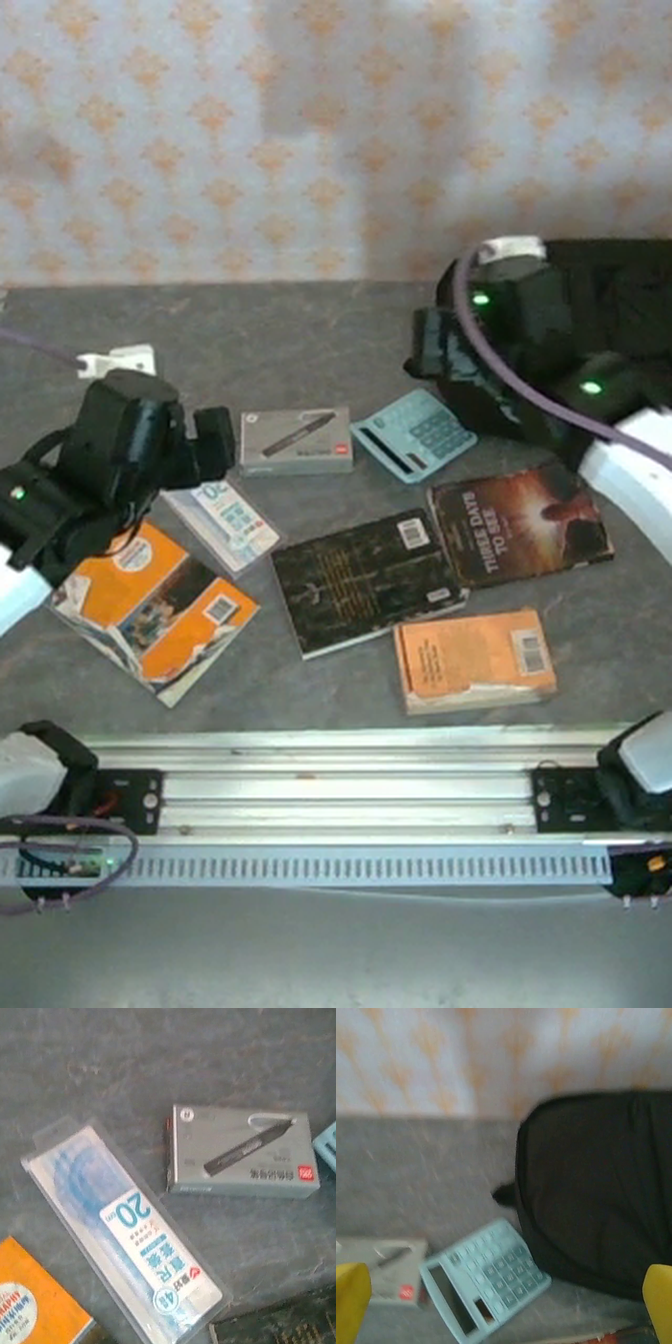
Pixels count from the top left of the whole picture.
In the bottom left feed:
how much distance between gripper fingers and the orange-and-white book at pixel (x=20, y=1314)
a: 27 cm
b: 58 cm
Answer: a
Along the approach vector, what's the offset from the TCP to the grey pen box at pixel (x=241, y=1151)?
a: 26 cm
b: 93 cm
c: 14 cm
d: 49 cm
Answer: a
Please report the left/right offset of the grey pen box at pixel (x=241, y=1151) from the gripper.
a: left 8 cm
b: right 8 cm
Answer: b
